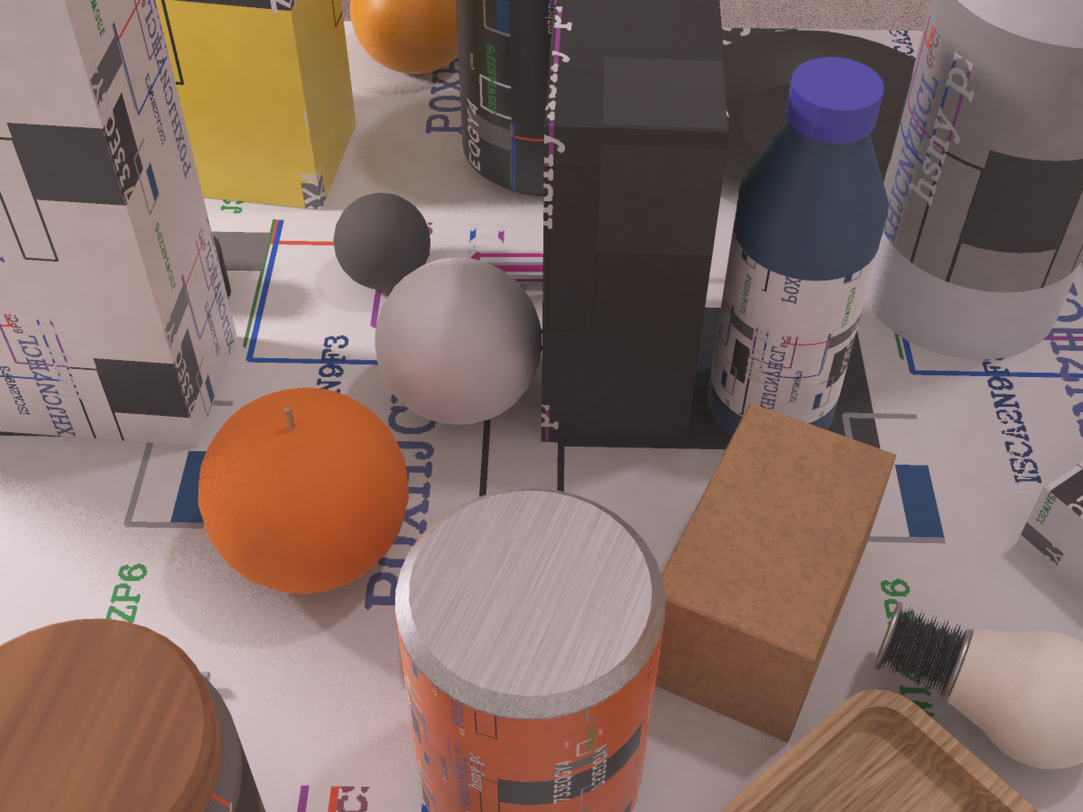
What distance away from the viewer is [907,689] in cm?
45.6

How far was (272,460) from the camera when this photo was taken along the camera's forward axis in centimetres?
43.7

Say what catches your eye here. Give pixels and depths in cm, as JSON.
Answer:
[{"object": "bulb", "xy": [999, 683], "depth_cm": 41.8}, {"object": "bottle", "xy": [802, 252], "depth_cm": 44.8}]

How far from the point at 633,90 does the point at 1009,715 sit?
23.4 cm

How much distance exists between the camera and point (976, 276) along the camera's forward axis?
1.733 ft

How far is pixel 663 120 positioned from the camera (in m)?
0.412

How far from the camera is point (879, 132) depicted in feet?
2.171

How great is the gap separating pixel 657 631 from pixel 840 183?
0.175 m

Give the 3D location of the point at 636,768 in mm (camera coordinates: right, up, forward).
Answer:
(29, -110, 396)

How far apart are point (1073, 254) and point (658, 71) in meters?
0.209

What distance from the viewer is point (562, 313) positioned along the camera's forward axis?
1.554 feet

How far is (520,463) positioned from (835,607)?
6.09 inches

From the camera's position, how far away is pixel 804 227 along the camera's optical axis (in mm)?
443

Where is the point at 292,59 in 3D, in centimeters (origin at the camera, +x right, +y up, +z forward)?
(-10.7, 15.0, 56.1)

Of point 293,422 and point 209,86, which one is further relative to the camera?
point 209,86

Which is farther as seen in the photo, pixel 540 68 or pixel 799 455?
pixel 540 68

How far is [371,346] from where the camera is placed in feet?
1.853
